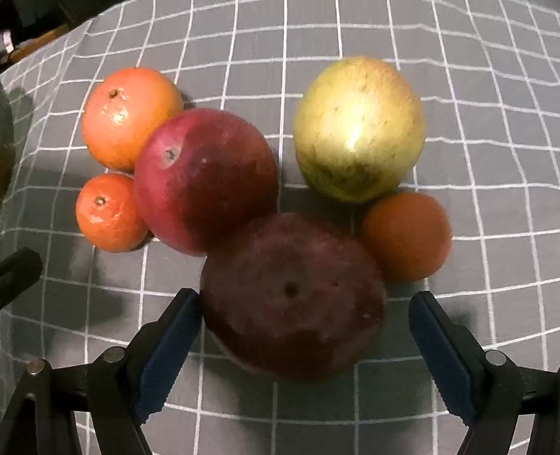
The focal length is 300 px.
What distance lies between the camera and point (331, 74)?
11.9 centimetres

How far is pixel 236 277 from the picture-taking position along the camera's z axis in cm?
10.4

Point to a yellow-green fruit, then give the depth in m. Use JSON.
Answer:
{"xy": [358, 129], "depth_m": 0.111}

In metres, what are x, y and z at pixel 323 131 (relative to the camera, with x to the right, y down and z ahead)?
(0.017, -0.038, 0.115)

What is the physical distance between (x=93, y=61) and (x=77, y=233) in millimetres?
159

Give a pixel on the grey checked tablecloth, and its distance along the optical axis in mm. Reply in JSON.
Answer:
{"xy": [538, 191], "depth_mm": 147}

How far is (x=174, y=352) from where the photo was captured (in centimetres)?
8.9

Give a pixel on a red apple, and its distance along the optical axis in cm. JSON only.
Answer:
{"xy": [204, 179], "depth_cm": 11.6}

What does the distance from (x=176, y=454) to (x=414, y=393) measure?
135mm

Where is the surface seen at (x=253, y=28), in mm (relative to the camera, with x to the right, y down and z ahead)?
(-23, -153, 198)

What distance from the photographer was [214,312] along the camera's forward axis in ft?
0.349

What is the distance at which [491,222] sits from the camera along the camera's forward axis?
15.0cm

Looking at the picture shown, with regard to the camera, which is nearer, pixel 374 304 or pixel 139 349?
pixel 139 349

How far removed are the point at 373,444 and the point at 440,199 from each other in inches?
5.55

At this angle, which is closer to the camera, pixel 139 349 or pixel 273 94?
pixel 139 349

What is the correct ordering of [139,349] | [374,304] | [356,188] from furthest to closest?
[356,188] → [374,304] → [139,349]

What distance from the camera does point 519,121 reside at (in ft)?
0.523

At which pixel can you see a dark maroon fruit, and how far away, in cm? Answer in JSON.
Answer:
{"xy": [291, 297], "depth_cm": 9.7}

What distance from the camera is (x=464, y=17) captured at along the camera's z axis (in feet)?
0.564

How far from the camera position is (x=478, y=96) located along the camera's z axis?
168mm

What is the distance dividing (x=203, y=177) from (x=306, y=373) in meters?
0.082
